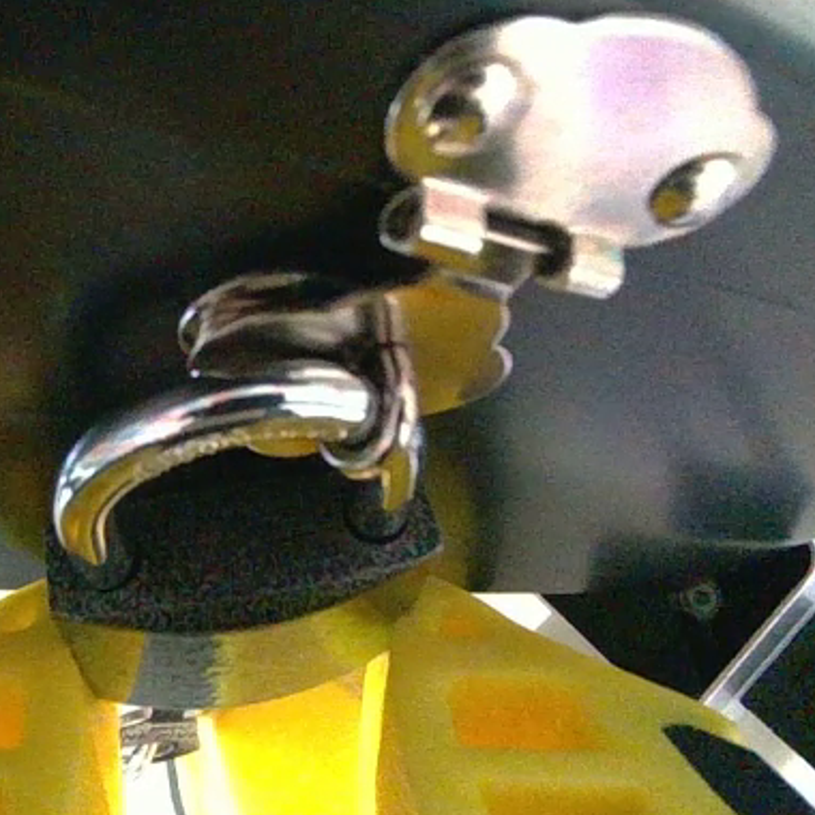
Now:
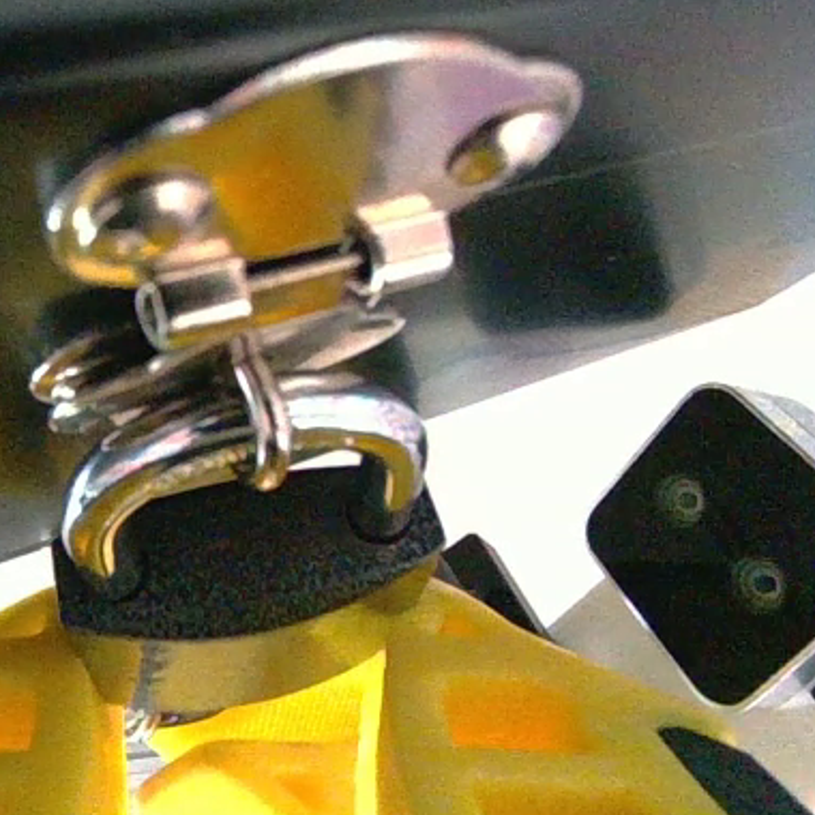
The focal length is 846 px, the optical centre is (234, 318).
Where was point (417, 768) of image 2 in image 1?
on the gripper
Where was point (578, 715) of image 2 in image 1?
on the gripper
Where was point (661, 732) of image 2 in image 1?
on the gripper
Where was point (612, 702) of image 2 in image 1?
on the gripper
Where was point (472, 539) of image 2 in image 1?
hidden
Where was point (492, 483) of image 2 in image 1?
hidden
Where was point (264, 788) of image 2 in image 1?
out of view
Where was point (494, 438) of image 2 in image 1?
hidden
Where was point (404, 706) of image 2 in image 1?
on the gripper
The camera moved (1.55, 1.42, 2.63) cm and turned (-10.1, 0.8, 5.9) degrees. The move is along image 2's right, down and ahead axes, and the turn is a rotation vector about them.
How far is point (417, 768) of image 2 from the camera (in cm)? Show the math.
In image 1: it moves with the camera, so can't triangulate
Depth by eye ≈ 6.0 cm
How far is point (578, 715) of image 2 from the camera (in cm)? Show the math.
In image 1: it moves with the camera, so can't triangulate
Depth by eye ≈ 6.7 cm
